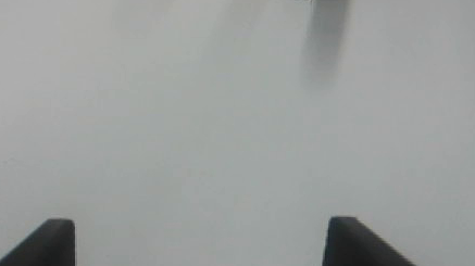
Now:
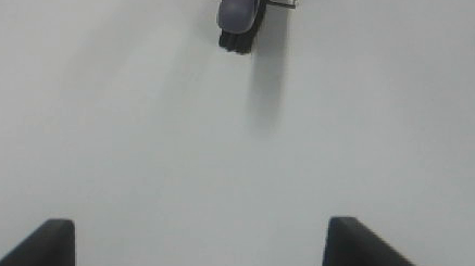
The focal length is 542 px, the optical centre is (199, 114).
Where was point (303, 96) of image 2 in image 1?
[365, 48]
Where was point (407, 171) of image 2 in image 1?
[472, 138]
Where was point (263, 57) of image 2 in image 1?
[325, 1]
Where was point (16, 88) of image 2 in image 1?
[64, 23]
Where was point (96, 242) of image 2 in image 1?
[137, 190]
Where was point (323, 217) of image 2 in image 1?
[375, 182]
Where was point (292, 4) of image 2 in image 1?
out of view
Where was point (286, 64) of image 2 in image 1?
[349, 11]
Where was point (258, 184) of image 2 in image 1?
[308, 141]
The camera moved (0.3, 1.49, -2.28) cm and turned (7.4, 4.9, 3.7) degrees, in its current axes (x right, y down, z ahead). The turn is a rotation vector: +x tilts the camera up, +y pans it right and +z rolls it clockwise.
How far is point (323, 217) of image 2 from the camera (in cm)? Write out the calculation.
Match in image 1: (375, 182)
Lens distortion: small
With the camera's turn undone = (375, 182) rotated by (-7.4, -4.9, -3.7) degrees = (335, 242)
Shift in y = 242 - 217 = 25 px
Pixels from centre = 242 - 114 = 128 px
Depth = (focal length * move down - pixels from centre * move ahead) / shift = (542 * 1.49 - 128 * (-2.28)) / 25 = (807.58 - (-291.84)) / 25 = 1099.42 / 25 = 44.0 cm
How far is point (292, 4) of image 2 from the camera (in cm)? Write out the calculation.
Match in image 1: out of view, so can't triangulate
Depth: about 64.4 cm
